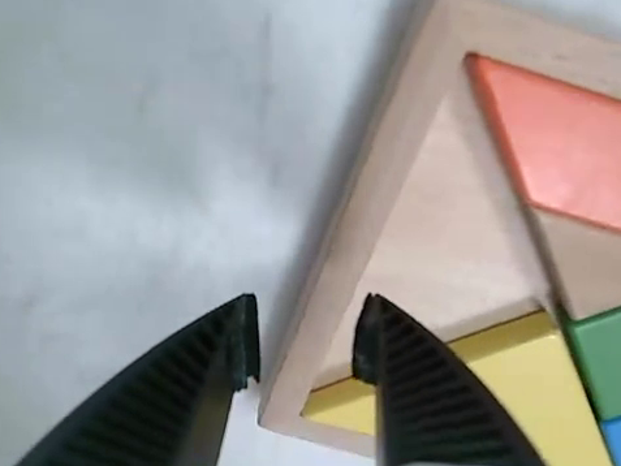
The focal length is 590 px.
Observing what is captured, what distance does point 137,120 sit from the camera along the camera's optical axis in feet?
0.411

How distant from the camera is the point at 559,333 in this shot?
142 mm

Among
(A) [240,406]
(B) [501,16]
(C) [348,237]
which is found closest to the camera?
(B) [501,16]

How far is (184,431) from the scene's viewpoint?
0.292 feet

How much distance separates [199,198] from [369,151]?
4.1 cm

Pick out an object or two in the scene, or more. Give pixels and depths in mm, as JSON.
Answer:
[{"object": "square wooden tray", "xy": [367, 185], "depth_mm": 125}]

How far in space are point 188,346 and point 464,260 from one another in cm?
6.9

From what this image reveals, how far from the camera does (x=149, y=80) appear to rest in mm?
121

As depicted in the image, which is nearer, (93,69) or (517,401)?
(93,69)

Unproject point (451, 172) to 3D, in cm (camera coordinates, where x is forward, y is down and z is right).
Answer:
(12.7, -1.3, 3.0)

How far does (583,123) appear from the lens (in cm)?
11.5

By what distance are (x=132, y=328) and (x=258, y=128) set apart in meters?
0.067

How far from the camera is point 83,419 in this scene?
8.9cm

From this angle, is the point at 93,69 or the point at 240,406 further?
the point at 240,406

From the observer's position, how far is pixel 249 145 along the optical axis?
0.420 ft

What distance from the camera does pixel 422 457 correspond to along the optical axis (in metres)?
0.082

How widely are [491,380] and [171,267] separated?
3.34 inches

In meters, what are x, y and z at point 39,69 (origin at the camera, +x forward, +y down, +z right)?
(0.120, -0.034, -0.056)
